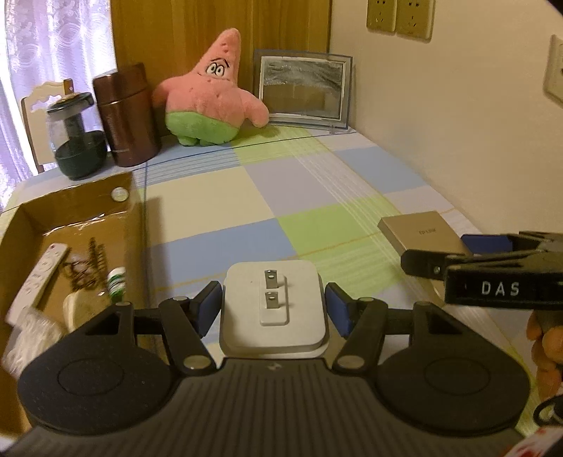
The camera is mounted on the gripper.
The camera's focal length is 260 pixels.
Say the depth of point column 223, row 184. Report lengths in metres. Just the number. 0.399
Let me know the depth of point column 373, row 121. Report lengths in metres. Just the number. 0.511
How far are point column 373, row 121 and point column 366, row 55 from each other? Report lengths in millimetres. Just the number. 152
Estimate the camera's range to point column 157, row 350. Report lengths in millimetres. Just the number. 199
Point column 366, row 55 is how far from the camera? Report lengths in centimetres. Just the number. 45.4
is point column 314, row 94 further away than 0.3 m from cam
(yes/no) Yes.
